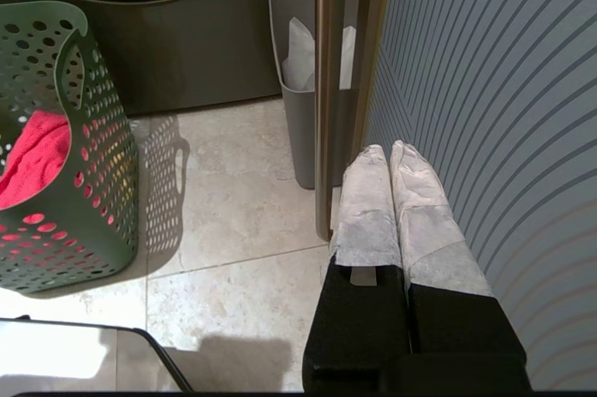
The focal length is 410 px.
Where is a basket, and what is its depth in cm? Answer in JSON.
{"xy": [99, 152], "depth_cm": 60.7}
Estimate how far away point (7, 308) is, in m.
0.678
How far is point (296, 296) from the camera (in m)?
0.727
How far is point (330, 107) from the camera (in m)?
0.436
